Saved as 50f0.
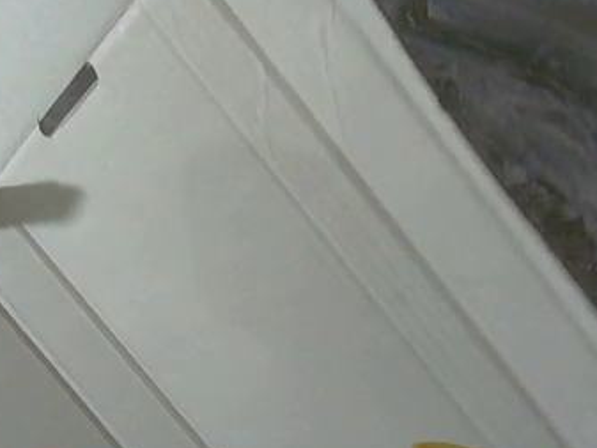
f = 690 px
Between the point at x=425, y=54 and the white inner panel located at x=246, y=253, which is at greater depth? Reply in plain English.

The point at x=425, y=54 is more distant.

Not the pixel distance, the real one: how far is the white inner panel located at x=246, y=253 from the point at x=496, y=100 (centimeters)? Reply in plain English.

They're about 30.7 centimeters apart.

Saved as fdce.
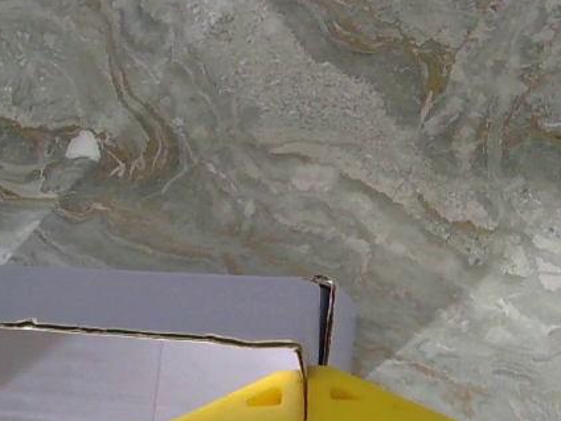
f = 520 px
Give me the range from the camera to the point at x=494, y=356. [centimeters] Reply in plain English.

The depth is 24.0 centimeters.

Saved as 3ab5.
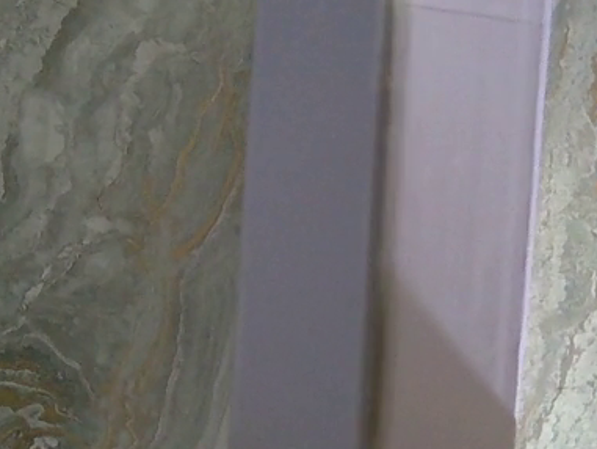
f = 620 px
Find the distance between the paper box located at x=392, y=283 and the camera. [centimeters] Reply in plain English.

7.6 centimeters, roughly.

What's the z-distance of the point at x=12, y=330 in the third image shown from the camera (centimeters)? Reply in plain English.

Estimated at 21.6 centimeters.

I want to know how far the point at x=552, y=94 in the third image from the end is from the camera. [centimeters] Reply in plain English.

Looks like 46.0 centimeters.

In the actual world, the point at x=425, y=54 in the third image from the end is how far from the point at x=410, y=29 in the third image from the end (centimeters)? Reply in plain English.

2.5 centimeters or so.

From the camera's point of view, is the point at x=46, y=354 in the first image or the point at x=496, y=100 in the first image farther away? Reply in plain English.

The point at x=496, y=100 in the first image is the farther one.

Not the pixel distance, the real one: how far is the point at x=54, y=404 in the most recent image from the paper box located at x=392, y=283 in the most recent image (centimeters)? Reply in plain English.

Around 17.8 centimeters.

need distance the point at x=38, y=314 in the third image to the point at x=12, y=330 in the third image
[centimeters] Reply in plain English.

About 1.0 centimeters, straight-line.

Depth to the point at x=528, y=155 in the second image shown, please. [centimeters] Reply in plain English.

Roughly 25.4 centimeters from the viewpoint.

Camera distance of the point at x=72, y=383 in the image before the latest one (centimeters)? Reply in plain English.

Roughly 12.6 centimeters.

